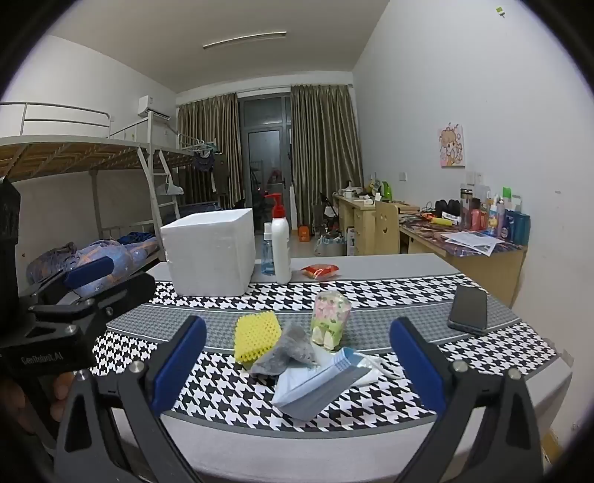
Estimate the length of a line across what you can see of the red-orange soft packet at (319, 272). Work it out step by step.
Real size ~ 8.3 cm
Opposite edges: (302, 272), (336, 272)
Apparent size = 336 - 302 = 34 px
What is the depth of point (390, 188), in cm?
249.0
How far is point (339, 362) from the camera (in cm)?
16.0
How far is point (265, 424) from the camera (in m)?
0.184
